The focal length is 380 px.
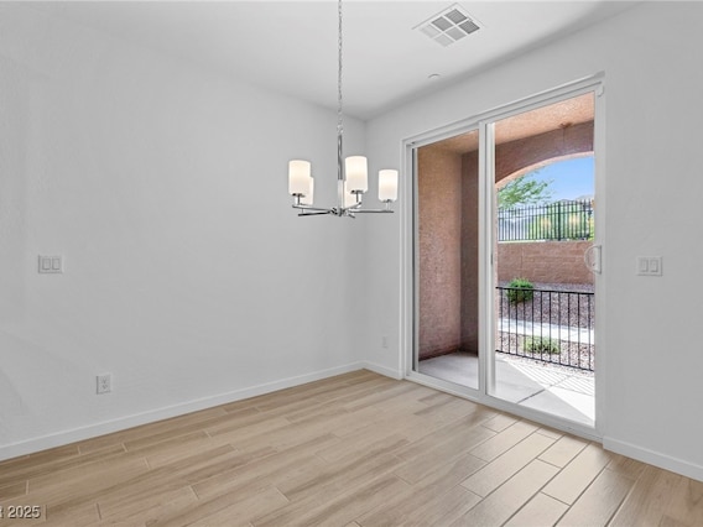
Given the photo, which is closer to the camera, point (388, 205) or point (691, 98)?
point (691, 98)

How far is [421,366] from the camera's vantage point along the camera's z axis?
12.7ft

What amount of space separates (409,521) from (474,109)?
9.95 ft

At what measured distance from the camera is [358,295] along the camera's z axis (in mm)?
4274

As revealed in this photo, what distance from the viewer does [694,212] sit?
206 cm

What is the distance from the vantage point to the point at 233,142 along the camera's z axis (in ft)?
11.1

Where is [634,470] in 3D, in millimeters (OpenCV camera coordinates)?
(1648, 1206, 2139)

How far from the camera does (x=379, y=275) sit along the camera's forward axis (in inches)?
164

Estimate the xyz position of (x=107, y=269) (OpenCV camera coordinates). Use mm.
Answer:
(-1737, 40, 2777)

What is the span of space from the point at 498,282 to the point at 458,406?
3.62ft

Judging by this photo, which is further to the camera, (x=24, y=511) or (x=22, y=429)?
(x=22, y=429)

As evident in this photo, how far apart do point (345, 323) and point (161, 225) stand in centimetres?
206

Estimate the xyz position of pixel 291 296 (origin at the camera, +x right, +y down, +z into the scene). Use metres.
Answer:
(-0.58, 0.32, 3.73)

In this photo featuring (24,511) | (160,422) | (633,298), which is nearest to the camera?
(24,511)

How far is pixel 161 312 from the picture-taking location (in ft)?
9.89

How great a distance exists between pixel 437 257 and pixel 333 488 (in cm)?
234

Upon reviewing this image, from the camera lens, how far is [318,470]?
2230 millimetres

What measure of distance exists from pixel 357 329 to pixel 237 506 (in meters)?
2.48

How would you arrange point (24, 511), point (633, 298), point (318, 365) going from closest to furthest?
point (24, 511)
point (633, 298)
point (318, 365)

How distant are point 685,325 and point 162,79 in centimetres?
392

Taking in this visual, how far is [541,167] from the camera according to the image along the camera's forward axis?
2.97m

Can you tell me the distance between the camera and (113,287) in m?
2.80

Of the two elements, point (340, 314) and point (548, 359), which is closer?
point (548, 359)
